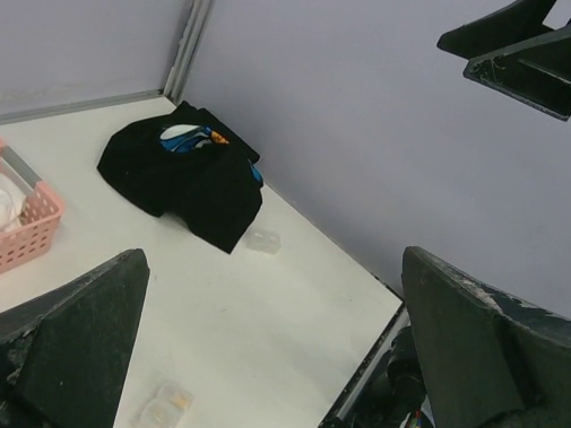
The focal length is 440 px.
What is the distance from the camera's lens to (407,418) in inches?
26.25

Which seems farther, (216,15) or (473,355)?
(216,15)

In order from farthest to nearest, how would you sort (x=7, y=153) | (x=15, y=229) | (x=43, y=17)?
(x=43, y=17)
(x=7, y=153)
(x=15, y=229)

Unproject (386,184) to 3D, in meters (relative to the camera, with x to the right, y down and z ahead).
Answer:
(0.199, -0.059, 0.875)

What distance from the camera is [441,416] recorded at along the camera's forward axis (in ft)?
0.378

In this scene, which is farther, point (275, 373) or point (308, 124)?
point (308, 124)

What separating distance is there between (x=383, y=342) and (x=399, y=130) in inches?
15.13

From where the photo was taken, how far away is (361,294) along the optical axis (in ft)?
2.714

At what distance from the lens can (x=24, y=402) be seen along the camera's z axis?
77 millimetres

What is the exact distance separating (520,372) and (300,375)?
60.3 cm

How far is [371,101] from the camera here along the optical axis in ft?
2.726

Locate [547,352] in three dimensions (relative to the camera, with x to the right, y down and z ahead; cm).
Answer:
(4.1, 2.2, 7.0)

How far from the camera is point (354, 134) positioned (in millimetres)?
873

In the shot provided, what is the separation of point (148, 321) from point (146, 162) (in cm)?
29.5

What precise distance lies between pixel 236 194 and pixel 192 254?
136mm

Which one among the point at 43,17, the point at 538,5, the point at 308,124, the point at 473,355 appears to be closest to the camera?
the point at 473,355

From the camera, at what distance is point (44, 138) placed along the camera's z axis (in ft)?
2.469

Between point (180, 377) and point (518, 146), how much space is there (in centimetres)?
63.3

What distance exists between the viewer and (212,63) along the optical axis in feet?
3.250

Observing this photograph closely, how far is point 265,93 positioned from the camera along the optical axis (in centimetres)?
94.6

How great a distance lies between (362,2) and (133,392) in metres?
0.715

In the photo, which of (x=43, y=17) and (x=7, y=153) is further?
(x=43, y=17)

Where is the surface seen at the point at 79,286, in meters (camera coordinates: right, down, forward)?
(-0.050, 0.017, 0.106)
